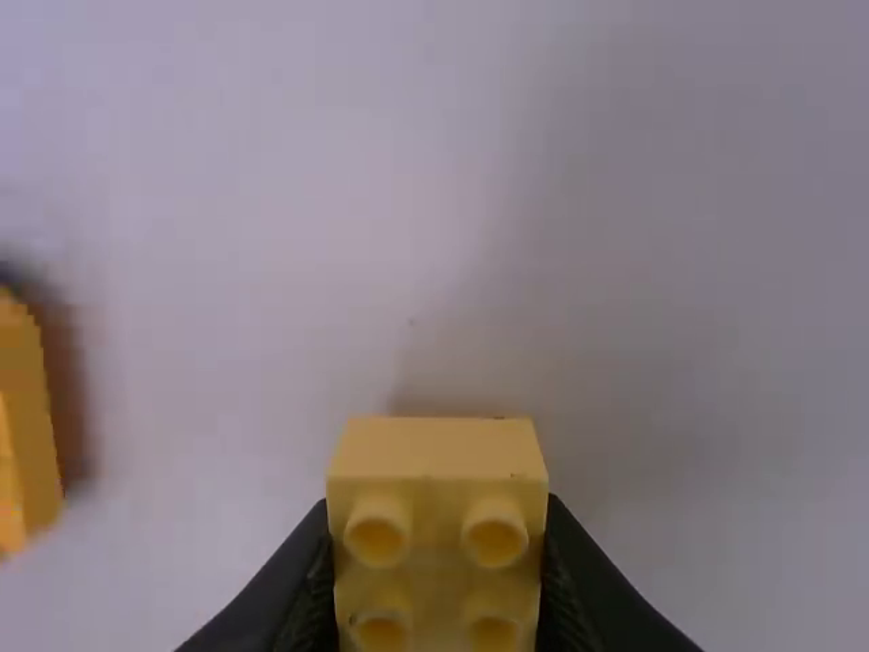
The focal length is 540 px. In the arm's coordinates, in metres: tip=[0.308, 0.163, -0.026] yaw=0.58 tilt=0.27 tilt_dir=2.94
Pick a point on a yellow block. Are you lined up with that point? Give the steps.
Yellow block: at (439, 455)
Going straight down, the gripper lands at: (440, 527)
Gap right in the picture ≈ 0.002 m
Gap up in the picture ≈ 0.019 m
Picture right, in the arm's axes = (cos(yaw), sin(yaw)) = (cos(0.58), sin(0.58)) = (0.836, 0.548)
Picture up, in the arm's axes = (-sin(yaw), cos(yaw)) = (-0.548, 0.836)
Move = gap right × picture right + gap up × picture up = 0.002 × (0.836, 0.548) + 0.019 × (-0.548, 0.836) = (-0.009, 0.017) m
New position = tip + move = (0.308, 0.163) + (-0.009, 0.017) = (0.299, 0.180) m
Length of the move = √((-0.009)² + 0.017²) = 0.019 m
Lined up (within 0.02 m)? 0.019 < 0.02, so yes
